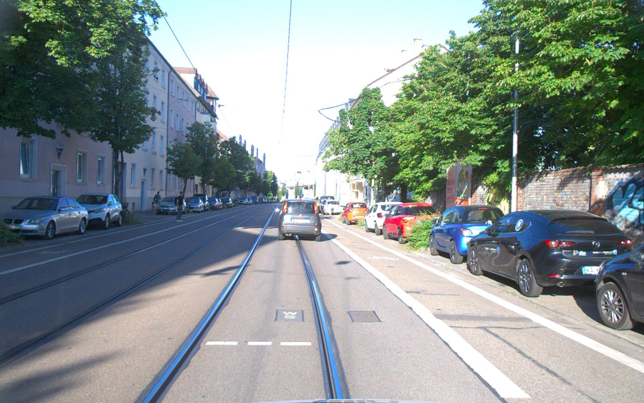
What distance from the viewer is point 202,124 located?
206 ft

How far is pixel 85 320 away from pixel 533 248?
280 inches

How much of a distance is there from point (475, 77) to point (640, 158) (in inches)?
399

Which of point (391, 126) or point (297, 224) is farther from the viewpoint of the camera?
point (391, 126)

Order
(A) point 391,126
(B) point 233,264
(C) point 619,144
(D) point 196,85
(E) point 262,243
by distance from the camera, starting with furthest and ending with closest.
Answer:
(D) point 196,85 → (A) point 391,126 → (E) point 262,243 → (C) point 619,144 → (B) point 233,264

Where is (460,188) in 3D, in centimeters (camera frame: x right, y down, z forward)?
(622, -42, 2534)

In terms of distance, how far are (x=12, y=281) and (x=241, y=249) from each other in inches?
286

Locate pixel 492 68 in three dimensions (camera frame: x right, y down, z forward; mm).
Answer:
(4953, -3698, 16255)

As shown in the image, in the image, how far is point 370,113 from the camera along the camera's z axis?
3246 centimetres

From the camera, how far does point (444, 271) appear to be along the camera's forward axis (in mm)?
12477

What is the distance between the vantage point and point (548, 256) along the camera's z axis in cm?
895

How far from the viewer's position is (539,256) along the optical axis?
909 centimetres

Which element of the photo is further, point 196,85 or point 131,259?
point 196,85

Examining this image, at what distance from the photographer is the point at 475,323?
275 inches

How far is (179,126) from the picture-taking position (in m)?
61.6

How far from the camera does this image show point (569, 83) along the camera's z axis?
42.8 feet

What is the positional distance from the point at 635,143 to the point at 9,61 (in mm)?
16316

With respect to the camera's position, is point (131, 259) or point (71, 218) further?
point (71, 218)

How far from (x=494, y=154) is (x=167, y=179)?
41.3 m

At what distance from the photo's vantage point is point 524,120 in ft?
65.5

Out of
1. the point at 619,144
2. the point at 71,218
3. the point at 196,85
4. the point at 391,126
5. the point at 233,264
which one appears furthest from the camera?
the point at 196,85

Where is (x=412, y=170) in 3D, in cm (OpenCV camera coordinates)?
(559, -176, 3558)

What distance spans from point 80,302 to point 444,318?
16.9 ft
